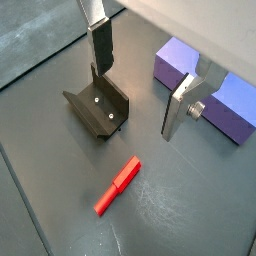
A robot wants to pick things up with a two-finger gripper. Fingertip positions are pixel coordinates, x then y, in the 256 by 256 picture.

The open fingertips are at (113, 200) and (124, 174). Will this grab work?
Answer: No

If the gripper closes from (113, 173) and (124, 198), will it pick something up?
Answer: Yes

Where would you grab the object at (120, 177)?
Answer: [[111, 176], [126, 198]]

